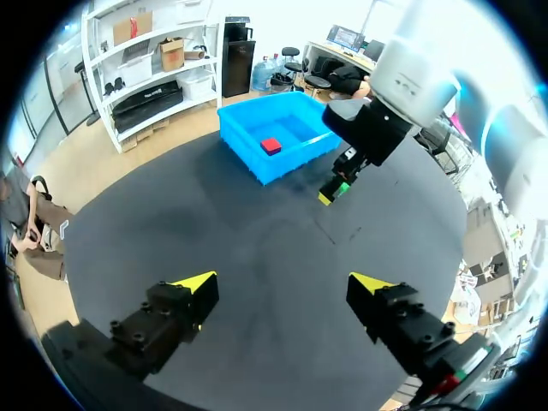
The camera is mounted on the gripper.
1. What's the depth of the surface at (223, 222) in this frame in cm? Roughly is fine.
approx. 26cm
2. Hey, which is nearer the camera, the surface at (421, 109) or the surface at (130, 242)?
the surface at (421, 109)
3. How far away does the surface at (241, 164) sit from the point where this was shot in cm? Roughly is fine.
approx. 32cm
